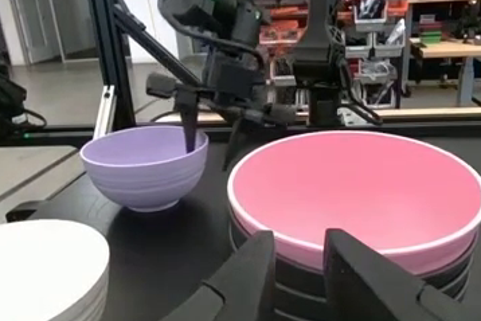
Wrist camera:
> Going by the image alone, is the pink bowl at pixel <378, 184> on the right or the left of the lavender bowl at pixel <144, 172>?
right
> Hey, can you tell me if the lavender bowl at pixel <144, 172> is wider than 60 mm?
yes
